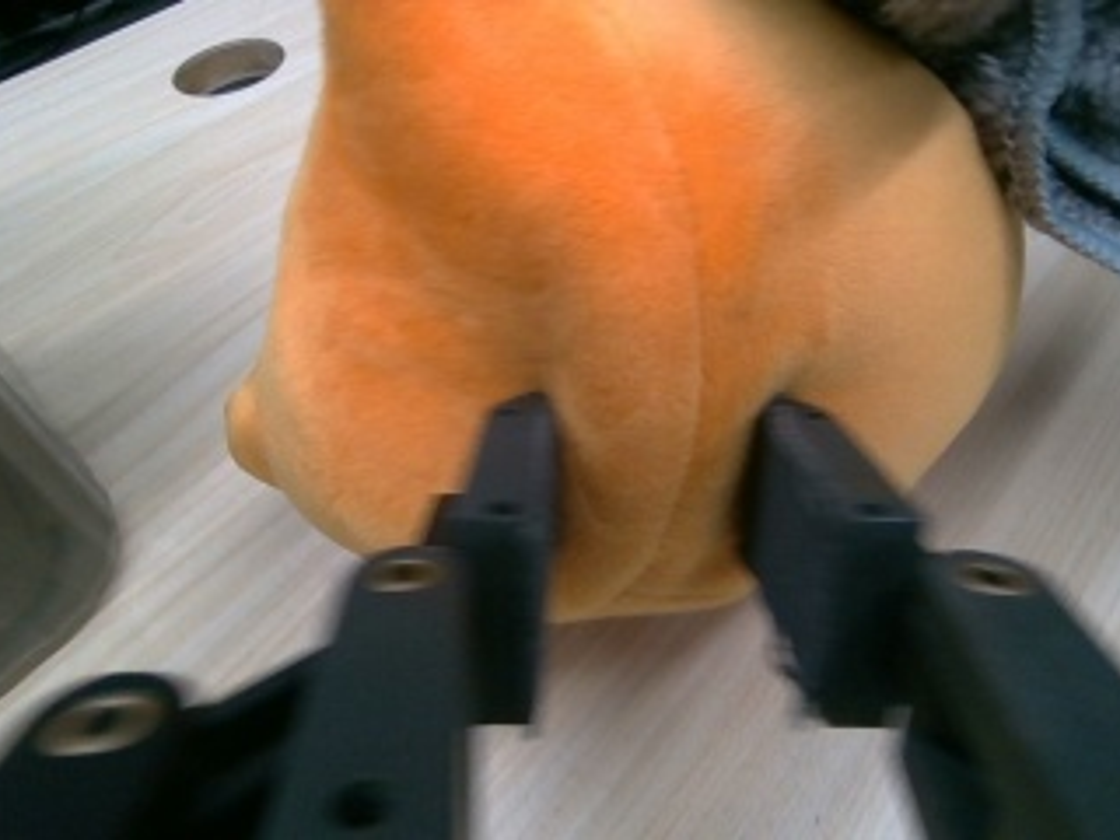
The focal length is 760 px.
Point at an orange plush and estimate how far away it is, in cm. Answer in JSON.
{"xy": [649, 215], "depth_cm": 10.0}
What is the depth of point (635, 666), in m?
0.160
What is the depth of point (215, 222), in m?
0.265
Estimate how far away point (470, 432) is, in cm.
10.0
